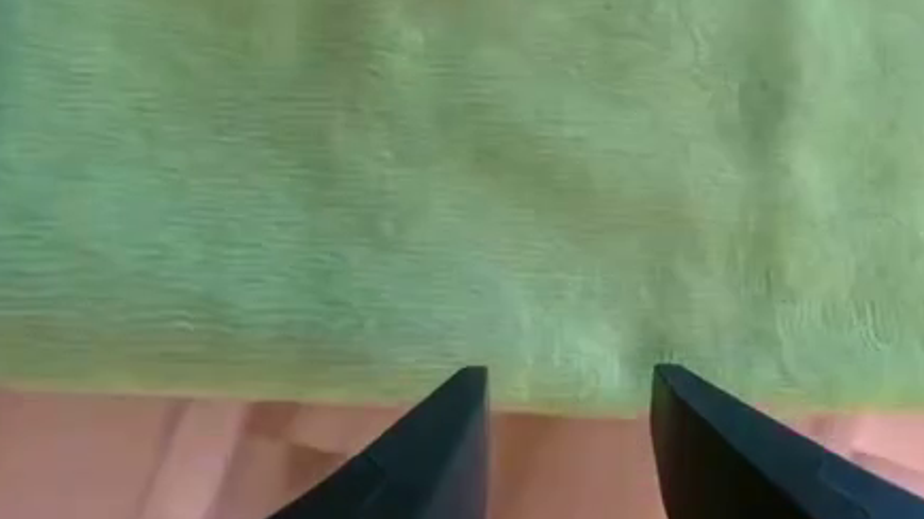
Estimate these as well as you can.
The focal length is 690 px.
What translation, sideways and vertical only, points the jaws at the green towel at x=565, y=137?
Approximately 0.001 m to the left and 0.035 m up.
Would the green towel remain out ahead of the end effector after it moves 0.07 m forward? (Y/N)
N
